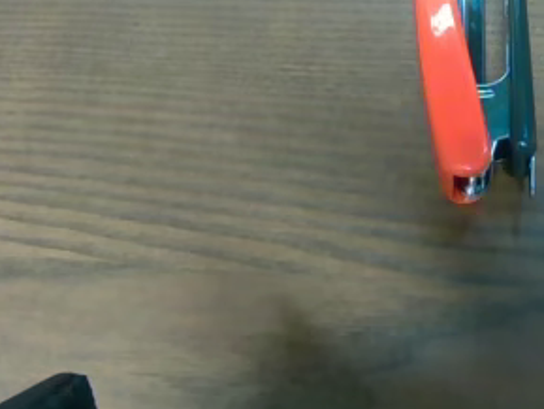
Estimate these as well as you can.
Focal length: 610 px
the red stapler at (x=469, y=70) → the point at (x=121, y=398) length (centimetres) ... 14.4
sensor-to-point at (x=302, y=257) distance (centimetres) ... 19.5
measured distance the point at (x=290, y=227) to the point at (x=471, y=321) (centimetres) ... 6.5
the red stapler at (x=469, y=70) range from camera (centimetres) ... 18.2
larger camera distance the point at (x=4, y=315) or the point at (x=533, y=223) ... point at (x=4, y=315)
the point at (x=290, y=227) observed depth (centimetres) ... 20.1
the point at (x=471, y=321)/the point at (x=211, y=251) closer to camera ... point at (x=471, y=321)
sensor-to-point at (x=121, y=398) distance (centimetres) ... 19.1
